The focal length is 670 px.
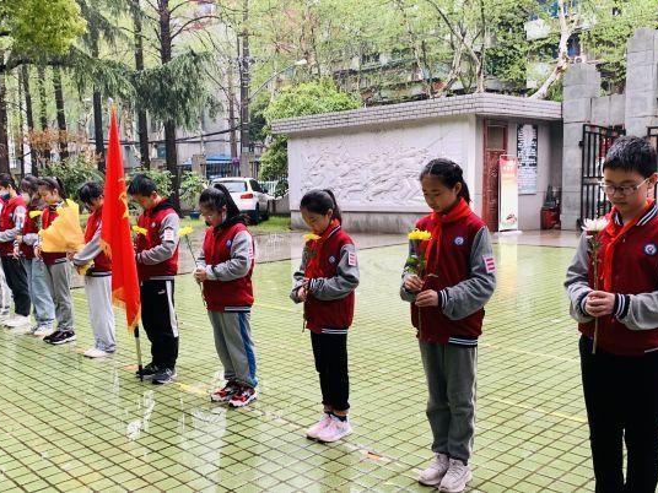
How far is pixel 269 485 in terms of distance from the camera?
331 cm

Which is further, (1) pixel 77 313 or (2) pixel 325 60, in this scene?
(2) pixel 325 60

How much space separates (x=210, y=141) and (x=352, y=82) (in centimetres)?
1412

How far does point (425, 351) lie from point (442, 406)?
0.92 ft

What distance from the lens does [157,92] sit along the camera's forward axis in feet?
57.3

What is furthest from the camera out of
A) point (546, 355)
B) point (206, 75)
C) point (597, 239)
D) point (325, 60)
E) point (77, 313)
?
point (325, 60)

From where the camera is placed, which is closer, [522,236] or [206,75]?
[522,236]

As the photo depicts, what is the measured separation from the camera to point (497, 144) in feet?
47.2

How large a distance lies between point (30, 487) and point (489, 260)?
8.35 ft

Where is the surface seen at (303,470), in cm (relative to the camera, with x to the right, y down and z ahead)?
(-13, 117, 347)

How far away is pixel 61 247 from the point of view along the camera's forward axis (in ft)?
19.5

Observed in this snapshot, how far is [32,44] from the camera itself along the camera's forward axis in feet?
36.6

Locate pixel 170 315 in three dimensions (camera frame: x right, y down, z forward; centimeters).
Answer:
(-121, 53, 506)

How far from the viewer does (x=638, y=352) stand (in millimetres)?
2542

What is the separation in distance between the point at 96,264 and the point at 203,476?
285 cm

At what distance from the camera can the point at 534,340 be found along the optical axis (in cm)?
602

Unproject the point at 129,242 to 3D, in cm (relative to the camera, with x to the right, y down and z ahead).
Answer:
(-145, -3, 481)

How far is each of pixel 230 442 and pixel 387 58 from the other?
103 ft

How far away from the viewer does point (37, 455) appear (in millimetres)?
3731

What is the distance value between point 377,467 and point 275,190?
16.9 metres

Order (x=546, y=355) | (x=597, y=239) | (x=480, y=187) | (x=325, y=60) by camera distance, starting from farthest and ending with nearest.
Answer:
(x=325, y=60), (x=480, y=187), (x=546, y=355), (x=597, y=239)

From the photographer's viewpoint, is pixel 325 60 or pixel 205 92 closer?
pixel 205 92

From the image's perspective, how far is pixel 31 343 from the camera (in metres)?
6.27
